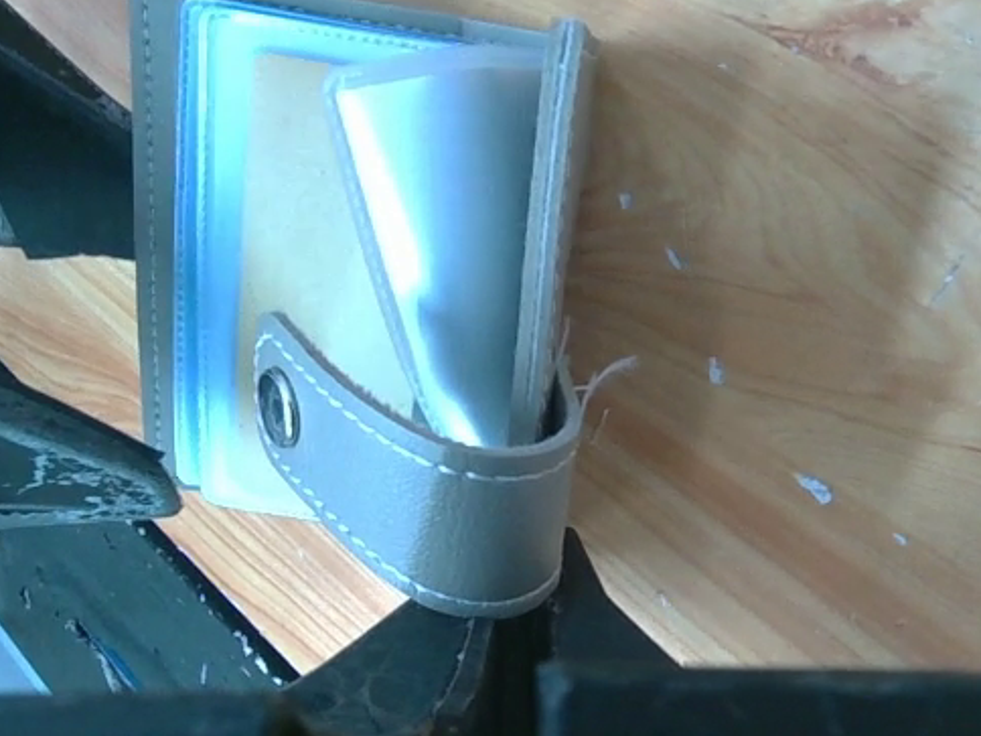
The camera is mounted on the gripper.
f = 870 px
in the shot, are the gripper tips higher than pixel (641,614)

Yes.

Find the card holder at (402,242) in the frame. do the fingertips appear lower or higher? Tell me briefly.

In the frame, the fingertips appear lower than the card holder at (402,242).

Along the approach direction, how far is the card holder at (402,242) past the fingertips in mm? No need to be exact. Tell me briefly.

It's 16 millimetres.

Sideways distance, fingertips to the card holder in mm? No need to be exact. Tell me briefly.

Approximately 17 millimetres left.

